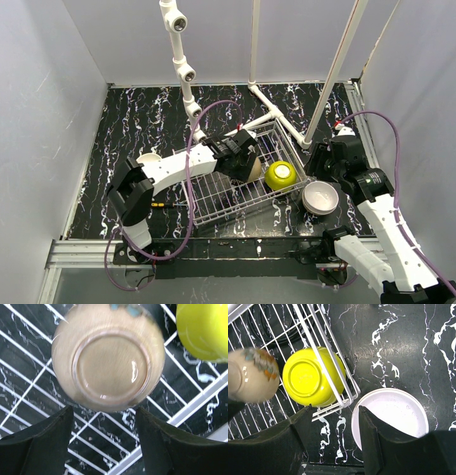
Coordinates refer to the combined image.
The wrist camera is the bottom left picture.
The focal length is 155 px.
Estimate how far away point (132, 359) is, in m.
0.11
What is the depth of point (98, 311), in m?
0.11
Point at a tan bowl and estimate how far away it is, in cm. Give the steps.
Location: (109, 365)
Edges: (52, 358), (164, 358)
Apparent size = 164 - 52 = 112 px
Physical size ~ 8.9 cm
Depth = focal length * physical size / apparent size = 155 * 8.9 / 112 = 12.3 cm
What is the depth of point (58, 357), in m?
0.12
